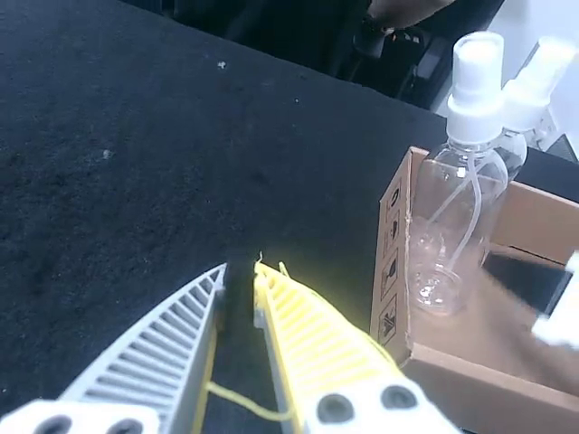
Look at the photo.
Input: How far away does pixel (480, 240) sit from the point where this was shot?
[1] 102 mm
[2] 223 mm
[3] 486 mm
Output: 2
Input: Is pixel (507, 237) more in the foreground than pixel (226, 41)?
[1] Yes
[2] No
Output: 1
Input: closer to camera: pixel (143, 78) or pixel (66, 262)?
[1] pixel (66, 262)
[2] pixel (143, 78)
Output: 1
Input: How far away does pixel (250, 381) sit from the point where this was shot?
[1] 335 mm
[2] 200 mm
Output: 2
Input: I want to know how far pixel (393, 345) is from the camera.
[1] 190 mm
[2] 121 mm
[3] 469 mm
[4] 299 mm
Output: 1
